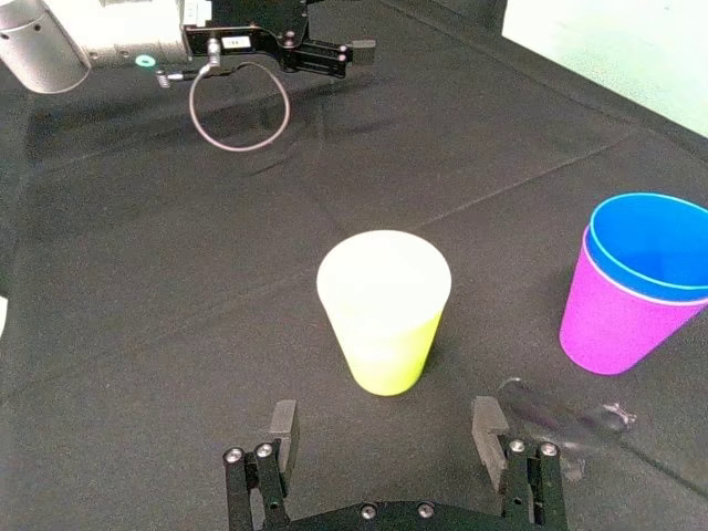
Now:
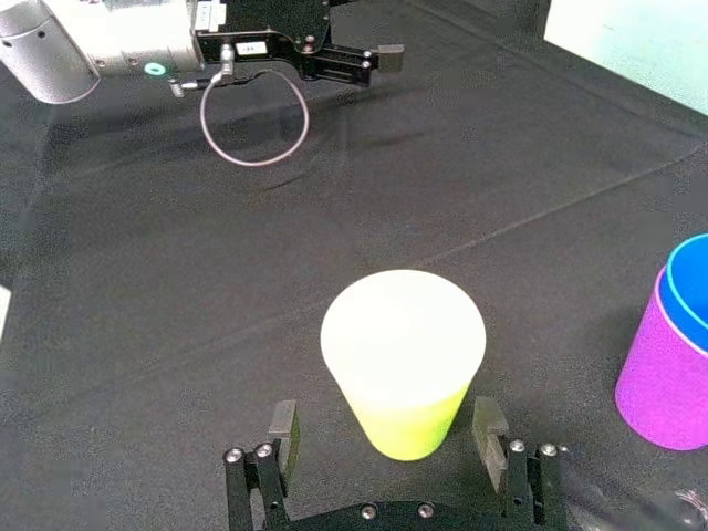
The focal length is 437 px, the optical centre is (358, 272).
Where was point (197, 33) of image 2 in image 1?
[186, 28]
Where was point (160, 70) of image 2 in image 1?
[150, 62]
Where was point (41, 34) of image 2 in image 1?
[37, 28]
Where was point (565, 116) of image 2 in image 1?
[520, 105]
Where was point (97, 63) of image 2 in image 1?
[91, 55]
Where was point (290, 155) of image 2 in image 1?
[272, 141]
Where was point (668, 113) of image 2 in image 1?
[608, 102]
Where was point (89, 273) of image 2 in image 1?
[87, 252]
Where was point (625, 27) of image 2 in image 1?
[576, 24]
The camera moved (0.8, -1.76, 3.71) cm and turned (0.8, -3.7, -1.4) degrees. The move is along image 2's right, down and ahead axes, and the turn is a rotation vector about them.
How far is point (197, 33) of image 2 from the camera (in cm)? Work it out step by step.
In image 1: (186, 28)
Lens distortion: small
With the camera's turn undone = (186, 28) rotated by (-0.8, 3.7, 1.4) degrees = (225, 38)
Disparity in x = 225 - 197 = 28 px
Pixels from centre = 225 - 358 = -133 px
Depth = (focal length * move right - pixels from centre * move ahead) / disparity = (437 * 0.8 - (-133) * 3.71) / 28 = (349.6 - (-493.43)) / 28 = 843.03 / 28 = 30.1 cm
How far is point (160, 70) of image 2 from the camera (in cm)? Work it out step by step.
In image 1: (150, 62)
Lens distortion: small
With the camera's turn undone = (150, 62) rotated by (-0.8, 3.7, 1.4) degrees = (190, 71)
Disparity in x = 190 - 160 = 30 px
Pixels from centre = 190 - 358 = -168 px
Depth = (focal length * move right - pixels from centre * move ahead) / disparity = (437 * 0.8 - (-168) * 3.71) / 30 = (349.6 - (-623.28)) / 30 = 972.88 / 30 = 32.4 cm
